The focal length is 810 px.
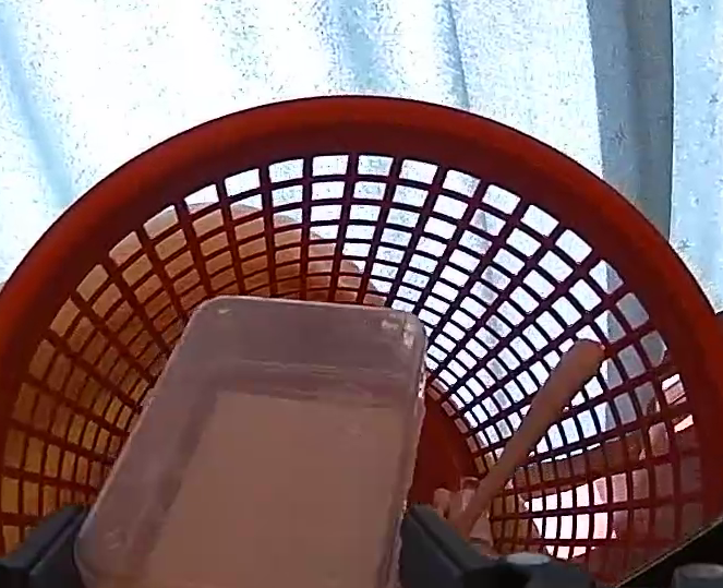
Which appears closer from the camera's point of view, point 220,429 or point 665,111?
point 220,429

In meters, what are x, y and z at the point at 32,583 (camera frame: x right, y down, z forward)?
(-0.043, 0.038, 0.098)

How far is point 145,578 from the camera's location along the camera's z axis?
11.8 centimetres

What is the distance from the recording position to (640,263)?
206 millimetres

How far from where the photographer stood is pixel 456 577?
10.5 cm

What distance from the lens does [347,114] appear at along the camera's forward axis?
0.211 metres

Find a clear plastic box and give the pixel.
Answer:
[273,470]

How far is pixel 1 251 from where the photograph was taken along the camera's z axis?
499 millimetres

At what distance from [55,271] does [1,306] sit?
1.6 cm

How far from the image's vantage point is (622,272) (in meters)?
0.211

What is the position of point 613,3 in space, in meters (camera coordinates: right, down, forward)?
(0.195, -0.219, 0.575)

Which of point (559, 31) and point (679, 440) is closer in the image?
point (679, 440)

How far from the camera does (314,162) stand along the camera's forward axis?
228mm

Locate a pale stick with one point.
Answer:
[534, 421]

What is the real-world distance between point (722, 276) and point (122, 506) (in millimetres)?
944

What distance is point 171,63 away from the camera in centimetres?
47.9

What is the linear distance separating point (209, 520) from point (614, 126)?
0.580 meters

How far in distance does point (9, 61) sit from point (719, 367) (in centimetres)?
41.9

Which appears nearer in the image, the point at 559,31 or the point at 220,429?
the point at 220,429
